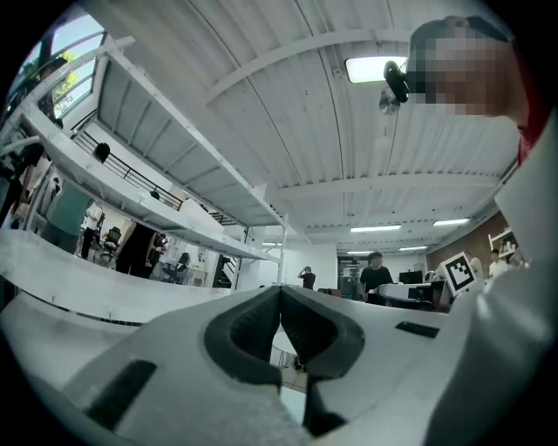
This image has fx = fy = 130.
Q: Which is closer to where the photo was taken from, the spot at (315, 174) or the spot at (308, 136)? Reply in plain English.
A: For the spot at (315, 174) versus the spot at (308, 136), closer to the camera is the spot at (308, 136).
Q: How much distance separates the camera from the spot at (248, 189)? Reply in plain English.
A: Measured from the camera, the spot at (248, 189) is 0.95 meters away.
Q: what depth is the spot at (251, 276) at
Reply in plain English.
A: The estimated depth of the spot at (251, 276) from the camera is 1.65 meters.
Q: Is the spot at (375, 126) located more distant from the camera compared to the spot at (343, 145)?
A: No.
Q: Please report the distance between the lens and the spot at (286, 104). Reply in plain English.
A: From the lens, the spot at (286, 104) is about 1.17 meters away.
